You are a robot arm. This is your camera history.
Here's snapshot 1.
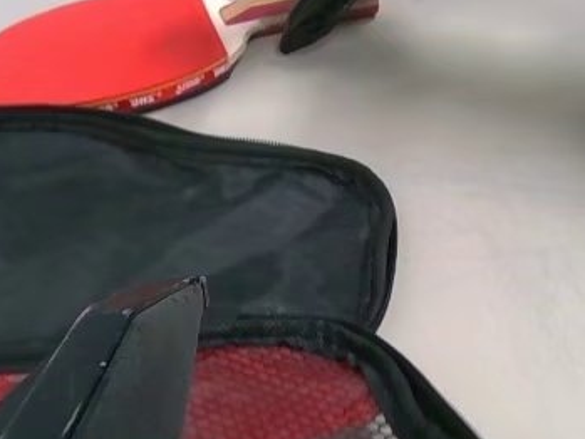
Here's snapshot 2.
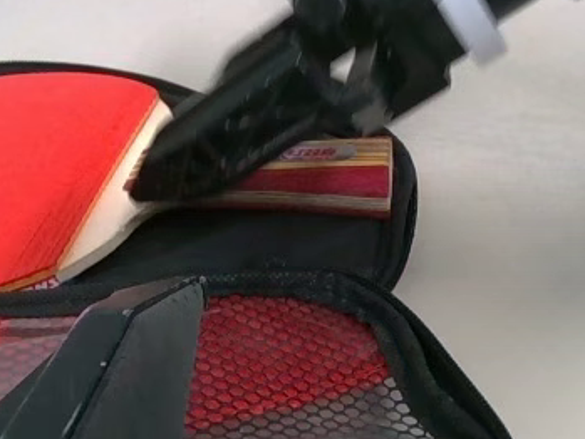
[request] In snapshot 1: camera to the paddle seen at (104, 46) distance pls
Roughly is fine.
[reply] 16 in
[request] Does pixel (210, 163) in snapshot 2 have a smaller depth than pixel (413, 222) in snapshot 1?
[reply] yes
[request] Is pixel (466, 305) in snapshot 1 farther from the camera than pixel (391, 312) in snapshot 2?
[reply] yes
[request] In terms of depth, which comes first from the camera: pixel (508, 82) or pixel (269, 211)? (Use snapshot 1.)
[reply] pixel (269, 211)
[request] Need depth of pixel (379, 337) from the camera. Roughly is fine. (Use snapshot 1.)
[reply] 8 in
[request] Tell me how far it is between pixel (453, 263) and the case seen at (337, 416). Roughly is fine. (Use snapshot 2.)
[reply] 3 in
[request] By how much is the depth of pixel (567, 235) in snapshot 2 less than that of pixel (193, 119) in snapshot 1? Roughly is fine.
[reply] 5 in
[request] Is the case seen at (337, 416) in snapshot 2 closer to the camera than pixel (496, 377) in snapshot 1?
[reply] yes
